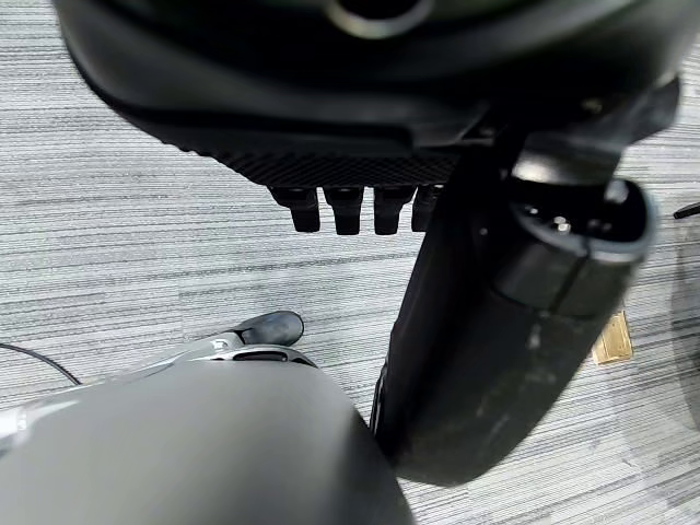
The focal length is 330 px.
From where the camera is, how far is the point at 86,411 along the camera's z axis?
9.8 cm

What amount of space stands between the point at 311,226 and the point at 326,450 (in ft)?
0.364

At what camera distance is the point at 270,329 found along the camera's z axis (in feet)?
1.873

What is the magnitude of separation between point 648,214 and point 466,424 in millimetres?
50

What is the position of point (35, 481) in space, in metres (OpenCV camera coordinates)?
(-0.071, 0.044, 0.069)

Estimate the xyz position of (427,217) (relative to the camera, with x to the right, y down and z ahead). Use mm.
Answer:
(23, -23, 127)

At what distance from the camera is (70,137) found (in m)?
0.571

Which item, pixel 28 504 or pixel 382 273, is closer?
pixel 28 504

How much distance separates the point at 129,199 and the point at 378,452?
26.27 inches

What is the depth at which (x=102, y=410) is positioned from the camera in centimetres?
9.9

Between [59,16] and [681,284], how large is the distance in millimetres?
1205

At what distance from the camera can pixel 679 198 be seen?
3.010ft

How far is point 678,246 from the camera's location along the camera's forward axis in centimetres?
88.8

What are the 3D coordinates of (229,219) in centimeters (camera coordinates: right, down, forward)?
(-25.3, -10.5, 61.0)

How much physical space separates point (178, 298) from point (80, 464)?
561 millimetres

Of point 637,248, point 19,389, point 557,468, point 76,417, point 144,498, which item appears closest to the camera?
point 637,248

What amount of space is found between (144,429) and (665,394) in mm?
1099

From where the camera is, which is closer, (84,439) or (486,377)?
(486,377)

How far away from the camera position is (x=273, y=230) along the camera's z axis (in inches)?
24.61

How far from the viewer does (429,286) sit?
0.064m

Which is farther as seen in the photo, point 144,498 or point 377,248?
point 377,248

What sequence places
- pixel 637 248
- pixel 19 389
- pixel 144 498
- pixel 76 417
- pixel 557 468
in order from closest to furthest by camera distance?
pixel 637 248
pixel 144 498
pixel 76 417
pixel 19 389
pixel 557 468

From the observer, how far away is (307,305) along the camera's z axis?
0.617 meters
